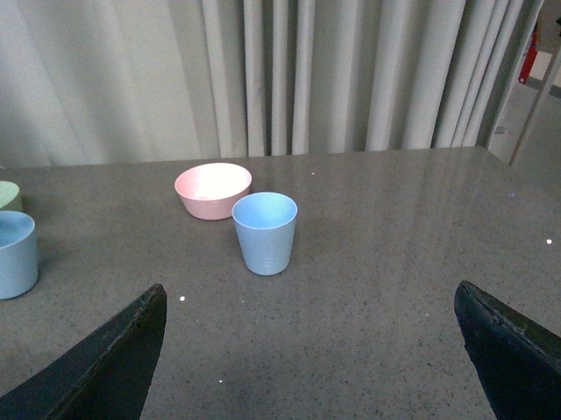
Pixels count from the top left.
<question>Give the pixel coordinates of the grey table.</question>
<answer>394,227</answer>
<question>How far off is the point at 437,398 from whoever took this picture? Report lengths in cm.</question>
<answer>About 30.2 centimeters.</answer>
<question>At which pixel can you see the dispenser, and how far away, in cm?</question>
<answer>I can't tell, because I don't see any dispenser.</answer>
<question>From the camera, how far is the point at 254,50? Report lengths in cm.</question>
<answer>That's 59.9 centimeters.</answer>
